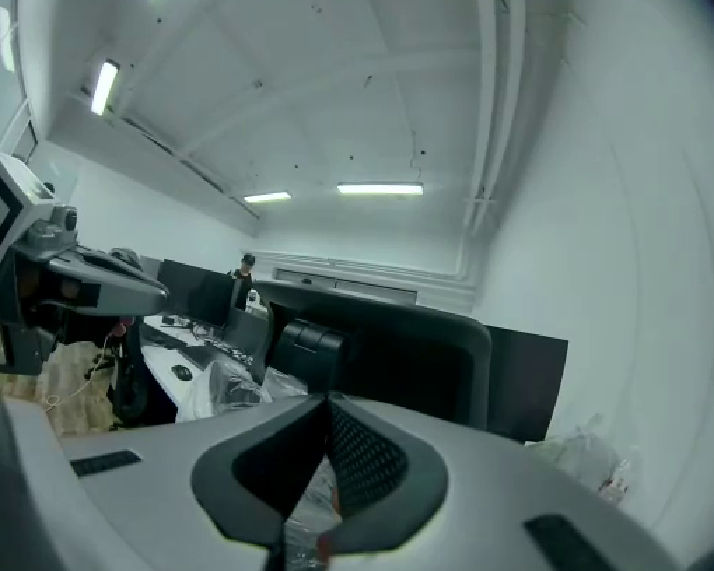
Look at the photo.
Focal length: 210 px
The estimated depth of the point at x=185, y=130 from the camera is two hundred thirty-five centimetres.
Between the point at x=181, y=314 and the point at x=387, y=234, the one that comes first in depth is the point at x=181, y=314.
Measured from the camera, the point at x=277, y=193 is three hundred twenty-nine centimetres away.
From the look of it, the point at x=301, y=245 is four hundred fifty-six centimetres from the camera.
